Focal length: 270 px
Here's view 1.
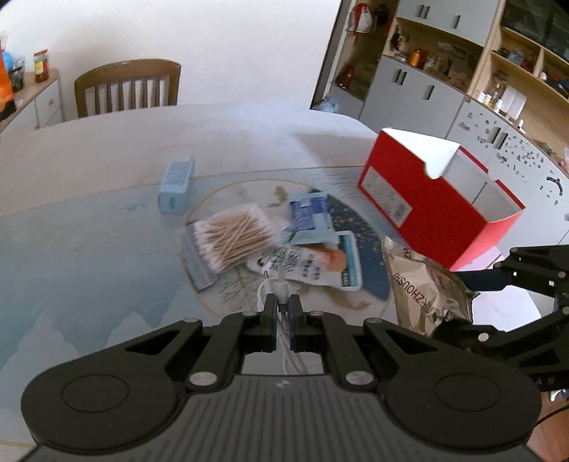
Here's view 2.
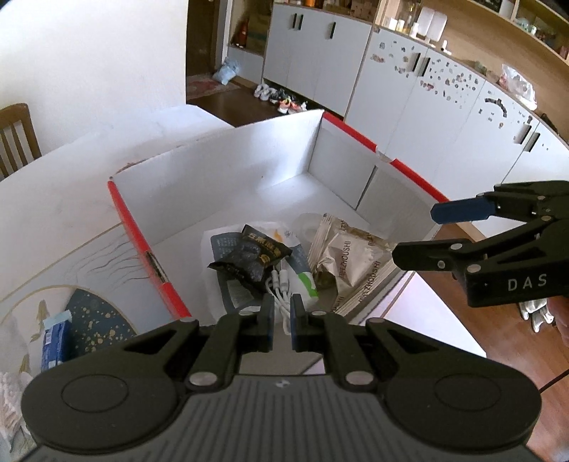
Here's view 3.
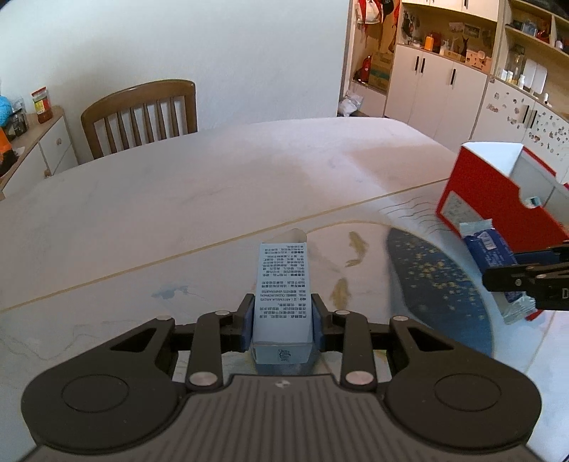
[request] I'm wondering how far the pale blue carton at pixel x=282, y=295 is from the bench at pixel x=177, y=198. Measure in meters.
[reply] 0.286 metres
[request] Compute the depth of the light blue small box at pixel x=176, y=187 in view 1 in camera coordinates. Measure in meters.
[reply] 0.279 metres
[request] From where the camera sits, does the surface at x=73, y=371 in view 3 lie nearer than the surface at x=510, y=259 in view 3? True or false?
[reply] True
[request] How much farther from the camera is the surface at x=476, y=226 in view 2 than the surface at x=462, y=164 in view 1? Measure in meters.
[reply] 0.974 metres
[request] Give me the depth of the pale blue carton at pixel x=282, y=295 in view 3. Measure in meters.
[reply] 0.139 metres
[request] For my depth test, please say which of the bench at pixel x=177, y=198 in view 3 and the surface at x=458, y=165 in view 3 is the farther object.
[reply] The bench at pixel x=177, y=198 in view 3
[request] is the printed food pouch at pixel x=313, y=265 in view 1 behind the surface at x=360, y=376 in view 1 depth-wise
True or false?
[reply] True
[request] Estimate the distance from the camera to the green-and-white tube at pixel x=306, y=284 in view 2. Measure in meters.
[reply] 0.233 metres
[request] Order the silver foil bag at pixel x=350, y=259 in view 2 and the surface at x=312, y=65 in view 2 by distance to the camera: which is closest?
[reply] The silver foil bag at pixel x=350, y=259 in view 2
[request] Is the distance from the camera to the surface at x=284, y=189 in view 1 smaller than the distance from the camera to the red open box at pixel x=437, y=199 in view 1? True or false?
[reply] False
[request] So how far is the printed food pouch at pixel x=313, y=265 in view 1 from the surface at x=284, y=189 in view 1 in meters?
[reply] 0.143 metres
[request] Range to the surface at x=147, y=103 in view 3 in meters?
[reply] 0.787 metres
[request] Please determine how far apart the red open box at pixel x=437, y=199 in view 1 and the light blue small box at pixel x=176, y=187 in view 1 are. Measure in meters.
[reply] 0.314 metres
